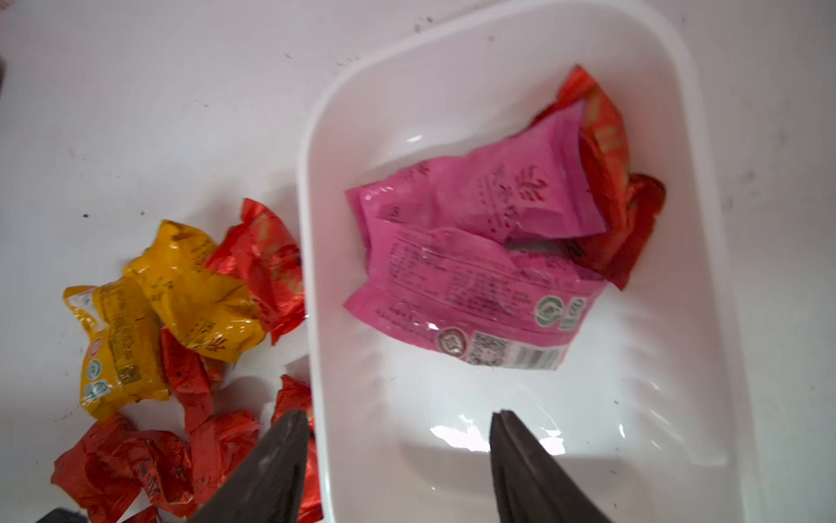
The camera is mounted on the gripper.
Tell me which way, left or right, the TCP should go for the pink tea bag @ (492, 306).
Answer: It's right for the pink tea bag @ (492, 306).
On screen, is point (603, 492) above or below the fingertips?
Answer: Point (603, 492) appears below the fingertips in the picture.
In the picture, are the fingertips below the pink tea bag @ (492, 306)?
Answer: Yes.
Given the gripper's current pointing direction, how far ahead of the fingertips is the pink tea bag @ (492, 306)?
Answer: 2.0 inches forward.
